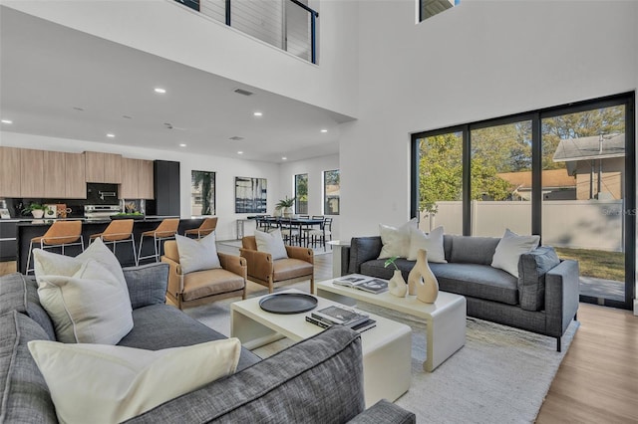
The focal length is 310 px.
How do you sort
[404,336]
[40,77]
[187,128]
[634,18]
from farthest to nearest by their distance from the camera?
[187,128]
[40,77]
[634,18]
[404,336]

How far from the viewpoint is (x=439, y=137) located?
4746 millimetres

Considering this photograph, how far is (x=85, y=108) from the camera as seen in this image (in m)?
5.03

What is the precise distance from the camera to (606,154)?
3.45m

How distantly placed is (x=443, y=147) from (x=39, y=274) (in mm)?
4713

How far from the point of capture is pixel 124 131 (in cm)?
652

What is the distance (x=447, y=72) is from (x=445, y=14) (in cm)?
84

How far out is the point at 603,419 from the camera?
1636mm

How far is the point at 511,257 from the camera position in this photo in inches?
115

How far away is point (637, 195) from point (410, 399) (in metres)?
3.29

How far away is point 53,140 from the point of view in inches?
279

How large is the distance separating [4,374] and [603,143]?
192 inches

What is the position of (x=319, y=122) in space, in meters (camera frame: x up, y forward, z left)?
(1.68, 5.86, -0.01)

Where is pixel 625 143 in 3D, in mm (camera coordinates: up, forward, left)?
(725, 3307, -3254)

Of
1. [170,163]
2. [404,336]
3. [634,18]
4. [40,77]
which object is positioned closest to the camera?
[404,336]

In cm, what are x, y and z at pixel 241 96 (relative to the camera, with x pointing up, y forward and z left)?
(166, 445, 110)

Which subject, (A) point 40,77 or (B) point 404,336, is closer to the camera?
(B) point 404,336

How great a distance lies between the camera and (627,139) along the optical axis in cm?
328

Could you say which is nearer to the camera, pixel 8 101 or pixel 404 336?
pixel 404 336

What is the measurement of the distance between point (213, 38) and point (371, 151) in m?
2.89

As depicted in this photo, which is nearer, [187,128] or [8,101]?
[8,101]

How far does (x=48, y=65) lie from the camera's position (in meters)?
3.51

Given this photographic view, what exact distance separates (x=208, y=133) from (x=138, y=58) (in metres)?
3.51
